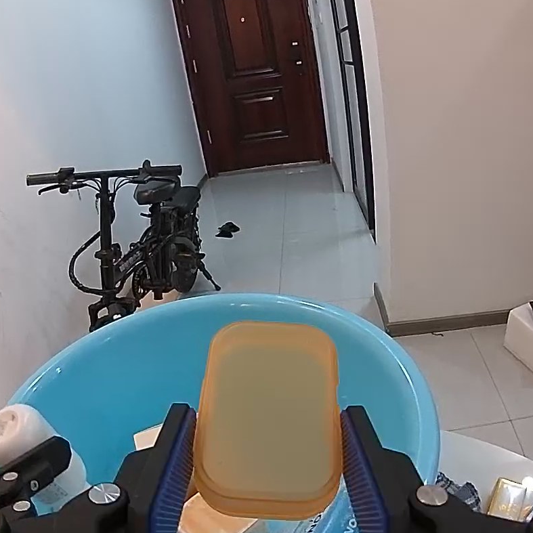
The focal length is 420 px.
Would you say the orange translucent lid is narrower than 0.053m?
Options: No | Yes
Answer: Yes
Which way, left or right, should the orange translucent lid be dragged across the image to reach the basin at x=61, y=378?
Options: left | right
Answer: left
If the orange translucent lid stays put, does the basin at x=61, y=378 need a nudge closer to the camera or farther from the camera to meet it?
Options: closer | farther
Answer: closer
